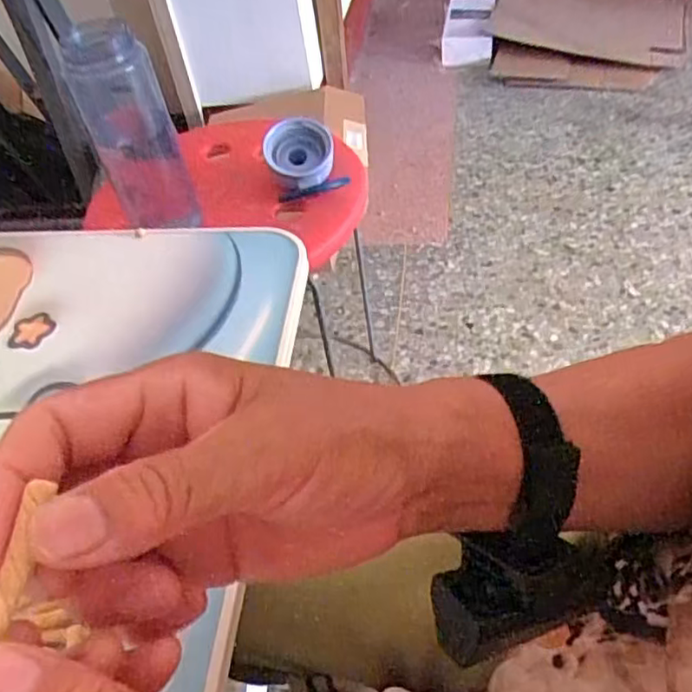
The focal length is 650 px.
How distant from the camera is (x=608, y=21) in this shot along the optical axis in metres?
1.35

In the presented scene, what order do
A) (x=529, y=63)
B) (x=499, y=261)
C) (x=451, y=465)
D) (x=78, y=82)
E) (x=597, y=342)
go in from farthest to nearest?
(x=529, y=63) > (x=499, y=261) > (x=597, y=342) > (x=78, y=82) > (x=451, y=465)

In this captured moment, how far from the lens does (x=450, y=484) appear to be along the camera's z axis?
0.23m

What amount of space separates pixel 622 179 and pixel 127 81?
3.192 feet

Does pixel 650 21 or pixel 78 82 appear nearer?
pixel 78 82

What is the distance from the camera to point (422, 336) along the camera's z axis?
105.8 cm

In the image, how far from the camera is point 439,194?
121.7cm

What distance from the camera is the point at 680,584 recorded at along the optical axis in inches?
10.20

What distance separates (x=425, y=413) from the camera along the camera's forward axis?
0.743ft

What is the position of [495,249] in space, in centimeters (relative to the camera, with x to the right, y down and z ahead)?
(26.4, -17.1, 114.0)

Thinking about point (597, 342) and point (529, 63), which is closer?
point (597, 342)

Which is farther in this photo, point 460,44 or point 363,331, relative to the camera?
point 460,44

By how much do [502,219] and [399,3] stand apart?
54.2cm

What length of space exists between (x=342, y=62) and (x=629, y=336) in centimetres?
79.3

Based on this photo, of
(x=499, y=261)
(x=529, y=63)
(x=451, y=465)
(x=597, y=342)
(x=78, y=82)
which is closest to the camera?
(x=451, y=465)

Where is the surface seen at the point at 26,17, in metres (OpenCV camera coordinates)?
(-0.496, -0.509, 1.003)

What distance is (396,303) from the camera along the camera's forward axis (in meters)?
1.10

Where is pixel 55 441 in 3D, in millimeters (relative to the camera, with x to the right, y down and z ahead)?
(-80, 26, 178)

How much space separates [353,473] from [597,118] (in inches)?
50.69

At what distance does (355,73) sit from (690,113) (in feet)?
2.23

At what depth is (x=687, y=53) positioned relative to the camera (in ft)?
4.48

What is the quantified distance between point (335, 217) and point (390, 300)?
476mm

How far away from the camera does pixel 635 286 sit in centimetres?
107.5
